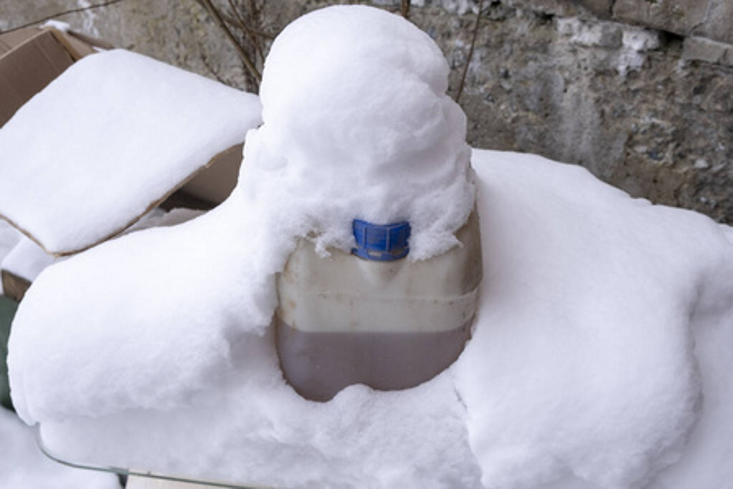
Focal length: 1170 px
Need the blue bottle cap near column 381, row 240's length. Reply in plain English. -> It measures roughly 2 in.
